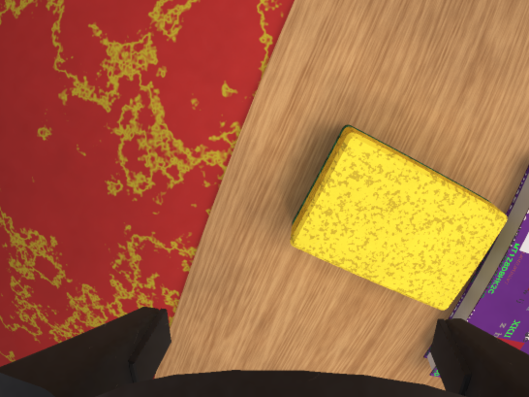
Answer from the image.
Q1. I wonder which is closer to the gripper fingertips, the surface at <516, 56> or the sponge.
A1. the sponge

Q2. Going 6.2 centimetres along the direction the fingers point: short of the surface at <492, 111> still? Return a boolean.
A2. true

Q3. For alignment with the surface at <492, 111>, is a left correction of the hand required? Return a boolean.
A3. false

